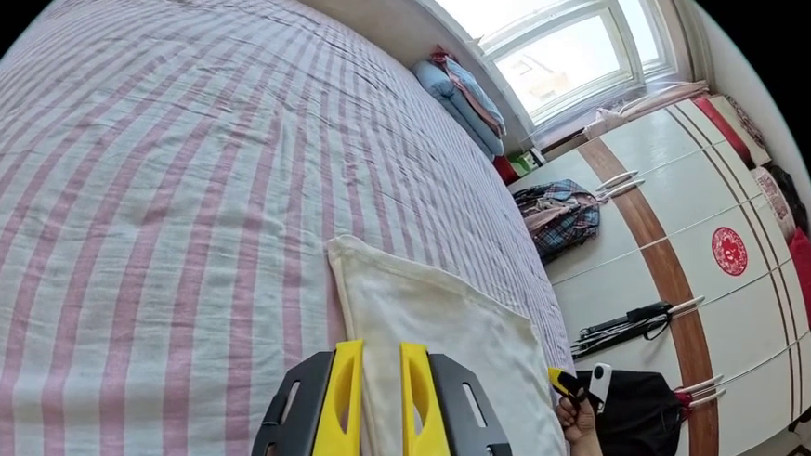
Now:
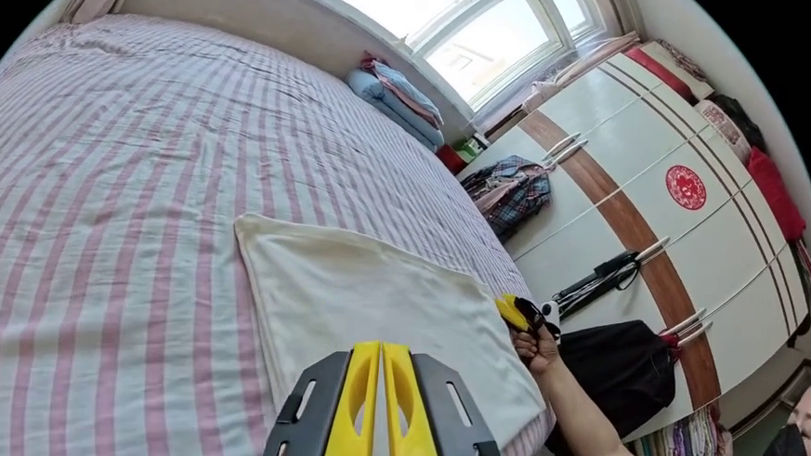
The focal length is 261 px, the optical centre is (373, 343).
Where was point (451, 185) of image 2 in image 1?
[508, 202]
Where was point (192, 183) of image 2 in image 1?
[272, 179]
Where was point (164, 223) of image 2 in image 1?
[240, 236]
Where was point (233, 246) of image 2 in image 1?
[326, 280]
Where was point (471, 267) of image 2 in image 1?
[523, 303]
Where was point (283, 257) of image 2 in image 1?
[383, 302]
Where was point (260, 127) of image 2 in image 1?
[341, 115]
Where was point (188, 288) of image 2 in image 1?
[274, 338]
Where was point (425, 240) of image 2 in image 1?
[491, 272]
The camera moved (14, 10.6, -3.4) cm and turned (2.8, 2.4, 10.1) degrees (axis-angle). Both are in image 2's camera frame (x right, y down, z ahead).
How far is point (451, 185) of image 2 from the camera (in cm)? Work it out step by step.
Same point in image 1: (508, 202)
Lens distortion: too large to triangulate
Depth: about 184.3 cm
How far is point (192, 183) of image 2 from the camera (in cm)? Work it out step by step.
Same point in image 1: (272, 179)
Lens distortion: too large to triangulate
Depth: about 37.7 cm
